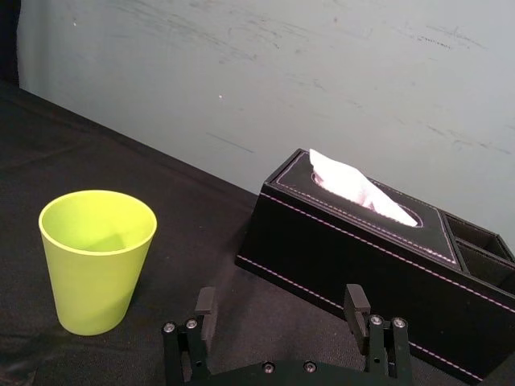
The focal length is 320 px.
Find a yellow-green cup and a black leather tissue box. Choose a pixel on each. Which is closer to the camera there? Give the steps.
Yellow-green cup: pixel (97, 232), depth ~ 21.7 cm
Black leather tissue box: pixel (440, 273), depth ~ 24.5 cm
Compare the depths: 21.7 < 24.5
Closer to the camera: yellow-green cup
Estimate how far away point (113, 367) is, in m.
0.199
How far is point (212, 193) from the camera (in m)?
0.415
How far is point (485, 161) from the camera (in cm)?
55.5
